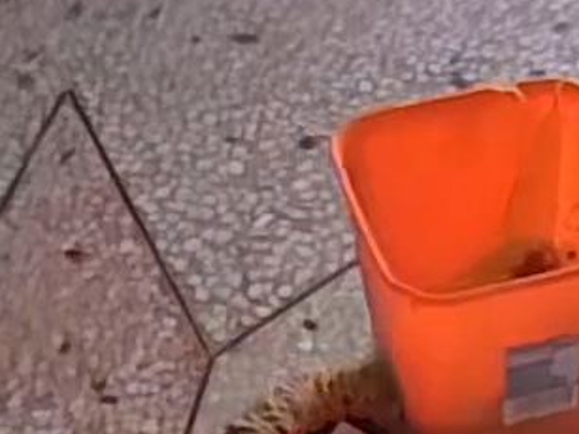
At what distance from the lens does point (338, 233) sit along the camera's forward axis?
1.243 meters

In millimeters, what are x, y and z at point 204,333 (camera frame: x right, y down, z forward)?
(-80, 110, 1151)

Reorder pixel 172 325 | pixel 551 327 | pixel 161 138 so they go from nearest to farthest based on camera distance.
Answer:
1. pixel 551 327
2. pixel 172 325
3. pixel 161 138

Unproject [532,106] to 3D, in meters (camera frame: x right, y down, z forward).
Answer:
(0.203, -0.092, 0.983)

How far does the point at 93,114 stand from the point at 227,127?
0.168 meters

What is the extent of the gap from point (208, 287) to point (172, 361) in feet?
0.335

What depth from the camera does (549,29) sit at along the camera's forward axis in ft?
4.978

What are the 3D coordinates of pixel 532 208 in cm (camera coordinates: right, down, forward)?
(20.5, -0.7, 99.7)

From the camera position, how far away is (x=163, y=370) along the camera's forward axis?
1120 millimetres

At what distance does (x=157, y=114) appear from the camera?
145.5cm

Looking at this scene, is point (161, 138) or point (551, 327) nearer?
point (551, 327)

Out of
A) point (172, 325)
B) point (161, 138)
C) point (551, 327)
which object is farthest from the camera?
point (161, 138)

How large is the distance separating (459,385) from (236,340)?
1.015 ft

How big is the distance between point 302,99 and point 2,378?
0.512 m

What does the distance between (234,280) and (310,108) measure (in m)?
0.300

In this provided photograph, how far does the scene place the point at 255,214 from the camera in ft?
4.218

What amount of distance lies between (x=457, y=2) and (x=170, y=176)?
0.502m

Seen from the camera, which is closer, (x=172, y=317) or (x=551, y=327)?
(x=551, y=327)

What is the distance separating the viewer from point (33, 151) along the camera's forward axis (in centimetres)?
141.6

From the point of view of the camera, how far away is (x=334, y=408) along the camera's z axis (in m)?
1.010

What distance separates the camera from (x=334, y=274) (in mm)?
1199

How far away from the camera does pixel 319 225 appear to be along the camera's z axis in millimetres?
1256
